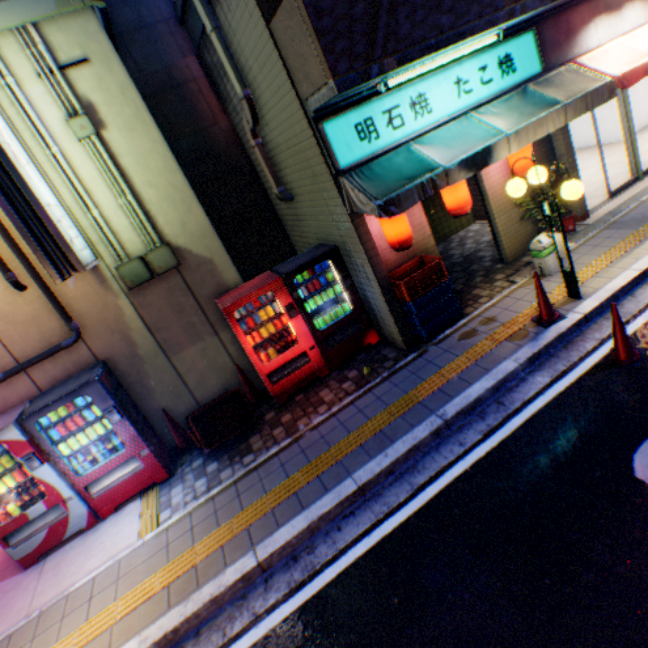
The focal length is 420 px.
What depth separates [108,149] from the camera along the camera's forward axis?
668 centimetres

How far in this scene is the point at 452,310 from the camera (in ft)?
24.4

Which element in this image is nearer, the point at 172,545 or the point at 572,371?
the point at 572,371

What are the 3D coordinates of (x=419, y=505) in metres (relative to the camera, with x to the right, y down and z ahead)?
(1.10, 2.04, 4.88)

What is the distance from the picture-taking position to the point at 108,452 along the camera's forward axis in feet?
23.2

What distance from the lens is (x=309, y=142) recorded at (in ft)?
20.5

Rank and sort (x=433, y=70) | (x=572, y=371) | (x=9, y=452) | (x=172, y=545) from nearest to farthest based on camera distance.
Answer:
1. (x=572, y=371)
2. (x=172, y=545)
3. (x=433, y=70)
4. (x=9, y=452)

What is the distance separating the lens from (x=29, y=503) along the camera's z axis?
683 centimetres

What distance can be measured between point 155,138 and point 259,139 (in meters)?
1.96

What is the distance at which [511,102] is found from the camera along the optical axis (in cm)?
676

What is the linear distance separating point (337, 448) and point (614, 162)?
1137 cm

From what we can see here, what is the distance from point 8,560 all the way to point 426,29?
1012 cm

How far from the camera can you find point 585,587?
3.49 metres

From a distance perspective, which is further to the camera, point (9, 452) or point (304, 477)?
point (9, 452)

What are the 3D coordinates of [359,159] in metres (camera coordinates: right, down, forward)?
(0.55, -2.52, 6.15)

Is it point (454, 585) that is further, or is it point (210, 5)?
point (210, 5)

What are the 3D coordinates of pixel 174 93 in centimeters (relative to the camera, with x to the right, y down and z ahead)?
(-324, -505, 897)

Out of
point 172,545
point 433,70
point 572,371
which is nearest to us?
point 572,371

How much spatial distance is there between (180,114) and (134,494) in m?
7.58

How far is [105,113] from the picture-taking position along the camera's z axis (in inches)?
258

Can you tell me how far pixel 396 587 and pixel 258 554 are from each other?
5.51ft

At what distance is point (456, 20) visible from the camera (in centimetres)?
511

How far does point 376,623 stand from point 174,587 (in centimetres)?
254
